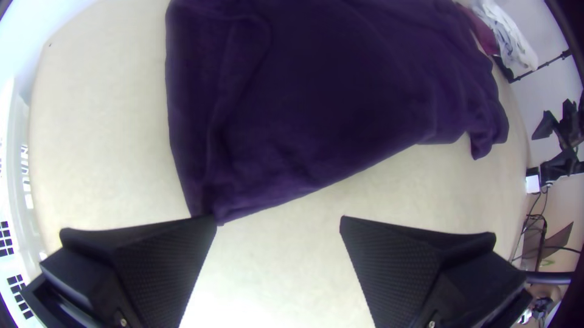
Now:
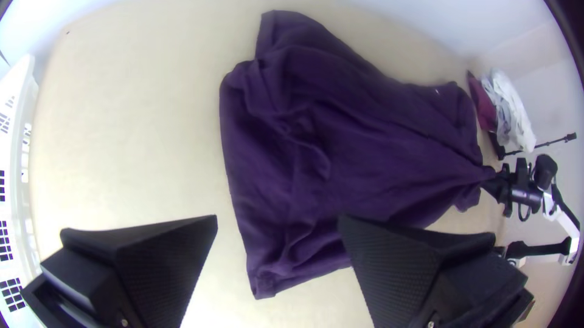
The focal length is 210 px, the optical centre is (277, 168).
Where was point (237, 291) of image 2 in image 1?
[326, 254]
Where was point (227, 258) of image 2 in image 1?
[306, 212]
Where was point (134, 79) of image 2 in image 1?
[138, 46]
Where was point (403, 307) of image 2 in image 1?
on the gripper
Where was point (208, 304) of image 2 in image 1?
[293, 284]
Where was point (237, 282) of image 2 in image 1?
[324, 242]
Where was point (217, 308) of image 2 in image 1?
[306, 286]
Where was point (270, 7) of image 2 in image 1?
out of view
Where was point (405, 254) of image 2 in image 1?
on the gripper
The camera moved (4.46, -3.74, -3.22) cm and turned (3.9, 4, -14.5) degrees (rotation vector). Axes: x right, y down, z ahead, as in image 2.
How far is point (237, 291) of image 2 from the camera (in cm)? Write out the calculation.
In image 1: (326, 254)
Lens distortion: too large to triangulate
Depth by eye ~ 16.7 cm
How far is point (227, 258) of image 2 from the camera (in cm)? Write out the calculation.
In image 1: (306, 212)
Lens distortion: too large to triangulate
Depth by eye ~ 17.0 cm
